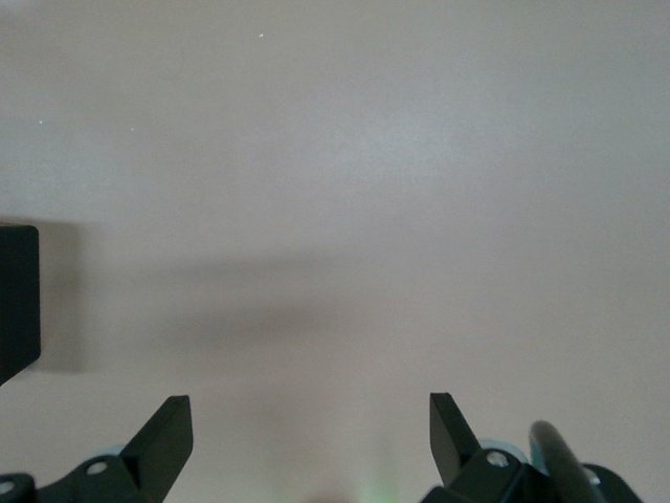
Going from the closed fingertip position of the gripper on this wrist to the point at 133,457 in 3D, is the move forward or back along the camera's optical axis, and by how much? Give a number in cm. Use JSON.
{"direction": "back", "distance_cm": 5.0}

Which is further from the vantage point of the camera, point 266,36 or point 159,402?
point 159,402

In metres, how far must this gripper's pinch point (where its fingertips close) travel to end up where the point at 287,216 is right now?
0.49

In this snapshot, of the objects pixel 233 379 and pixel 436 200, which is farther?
pixel 233 379

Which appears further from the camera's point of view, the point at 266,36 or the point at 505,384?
the point at 505,384

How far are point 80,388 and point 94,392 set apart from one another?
0.03 metres

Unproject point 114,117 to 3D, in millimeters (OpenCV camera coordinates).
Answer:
(-338, -205, 608)

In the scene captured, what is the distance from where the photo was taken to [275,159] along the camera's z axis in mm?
618

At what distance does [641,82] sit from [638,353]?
430 mm

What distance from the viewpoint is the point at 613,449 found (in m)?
0.69

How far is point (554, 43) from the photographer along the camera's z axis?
1.944ft

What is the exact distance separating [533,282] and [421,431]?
31.1 cm

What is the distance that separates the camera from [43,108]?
0.61m

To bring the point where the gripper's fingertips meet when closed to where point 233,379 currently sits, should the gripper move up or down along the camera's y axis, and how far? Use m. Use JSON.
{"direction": "down", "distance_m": 0.151}

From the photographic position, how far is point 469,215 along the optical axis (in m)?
0.63

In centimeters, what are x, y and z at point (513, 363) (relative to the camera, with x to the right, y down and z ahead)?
(29.2, 18.2, 66.8)

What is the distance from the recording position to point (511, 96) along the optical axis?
23.78 inches

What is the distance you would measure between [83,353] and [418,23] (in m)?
0.74

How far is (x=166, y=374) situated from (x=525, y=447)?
622 millimetres

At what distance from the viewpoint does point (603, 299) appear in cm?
65.2

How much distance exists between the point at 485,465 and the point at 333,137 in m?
0.56

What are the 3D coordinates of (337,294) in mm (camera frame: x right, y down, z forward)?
(0, 67, 651)

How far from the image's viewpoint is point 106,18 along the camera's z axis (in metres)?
0.59

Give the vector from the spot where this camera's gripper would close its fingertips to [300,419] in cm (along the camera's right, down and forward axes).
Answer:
(-5.1, 22.2, 52.1)

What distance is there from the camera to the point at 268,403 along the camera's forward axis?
2.231 ft
